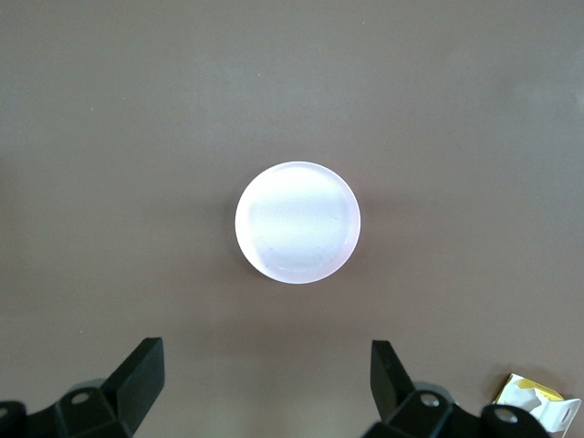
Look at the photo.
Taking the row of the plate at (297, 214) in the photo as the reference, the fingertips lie below it.
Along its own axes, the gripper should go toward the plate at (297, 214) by 1.8 cm to the right and 2.5 cm up.
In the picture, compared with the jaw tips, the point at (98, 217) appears higher.
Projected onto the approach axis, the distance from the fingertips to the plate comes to 37.6 cm.
